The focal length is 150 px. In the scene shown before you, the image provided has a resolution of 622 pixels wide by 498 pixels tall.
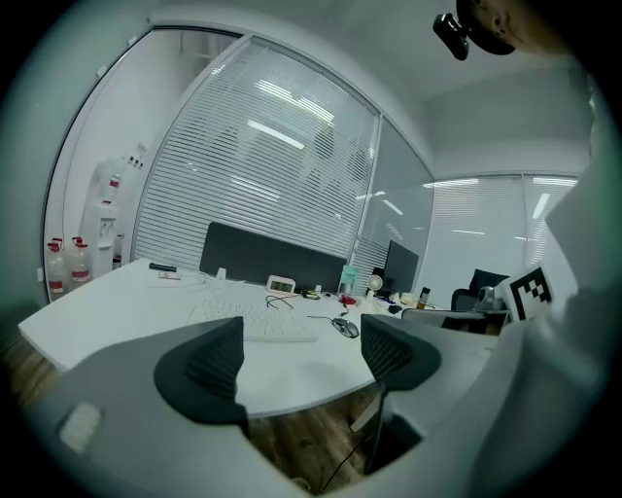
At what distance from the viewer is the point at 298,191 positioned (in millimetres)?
798

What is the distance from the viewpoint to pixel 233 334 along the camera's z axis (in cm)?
6.9

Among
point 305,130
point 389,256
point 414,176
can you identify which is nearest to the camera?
point 305,130

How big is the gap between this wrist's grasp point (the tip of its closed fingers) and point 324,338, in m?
0.393

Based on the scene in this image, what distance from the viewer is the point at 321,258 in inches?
33.10

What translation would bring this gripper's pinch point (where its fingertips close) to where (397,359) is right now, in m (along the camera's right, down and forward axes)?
(0.032, -0.002, -0.058)

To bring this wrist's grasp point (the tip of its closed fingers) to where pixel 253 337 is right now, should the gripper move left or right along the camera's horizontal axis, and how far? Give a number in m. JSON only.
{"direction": "left", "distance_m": 0.149}

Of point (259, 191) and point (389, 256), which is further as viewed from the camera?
point (389, 256)

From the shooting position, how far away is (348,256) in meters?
1.011

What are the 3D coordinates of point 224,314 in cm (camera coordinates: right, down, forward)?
(-24.5, 19.3, 36.6)

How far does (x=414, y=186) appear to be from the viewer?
4.554ft

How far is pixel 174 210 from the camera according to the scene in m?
0.518

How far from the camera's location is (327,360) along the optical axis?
1.062ft

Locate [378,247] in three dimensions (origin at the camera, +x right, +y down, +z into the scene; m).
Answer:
(0.573, 0.001, 1.153)

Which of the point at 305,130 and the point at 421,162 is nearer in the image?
the point at 305,130

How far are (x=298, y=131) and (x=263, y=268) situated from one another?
0.821 meters

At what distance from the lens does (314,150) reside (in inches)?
31.95

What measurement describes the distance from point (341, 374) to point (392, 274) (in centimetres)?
94.1

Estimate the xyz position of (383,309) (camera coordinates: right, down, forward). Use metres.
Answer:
(0.457, 0.387, 0.814)

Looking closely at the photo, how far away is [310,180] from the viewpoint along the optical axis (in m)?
0.823

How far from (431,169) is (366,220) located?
1.654 metres

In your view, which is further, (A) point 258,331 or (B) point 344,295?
(B) point 344,295

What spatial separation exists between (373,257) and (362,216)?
358 millimetres

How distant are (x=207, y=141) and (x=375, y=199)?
45.94 inches

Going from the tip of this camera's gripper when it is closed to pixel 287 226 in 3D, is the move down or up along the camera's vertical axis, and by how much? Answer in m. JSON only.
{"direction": "up", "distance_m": 0.170}

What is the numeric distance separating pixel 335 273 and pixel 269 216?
0.524m

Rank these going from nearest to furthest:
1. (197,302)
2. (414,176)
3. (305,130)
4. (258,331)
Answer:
(258,331), (197,302), (305,130), (414,176)
